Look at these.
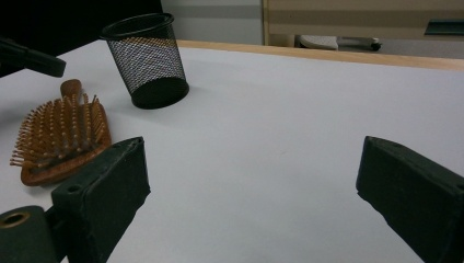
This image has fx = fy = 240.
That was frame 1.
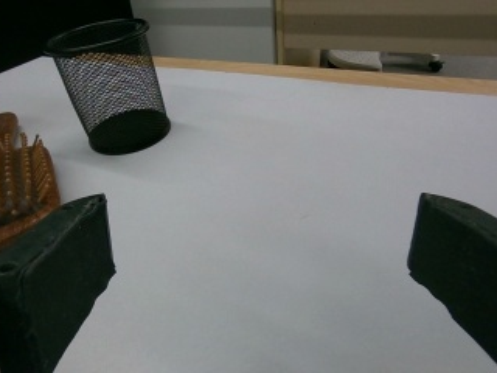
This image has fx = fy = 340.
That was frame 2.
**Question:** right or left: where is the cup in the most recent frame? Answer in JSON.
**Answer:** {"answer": "left"}

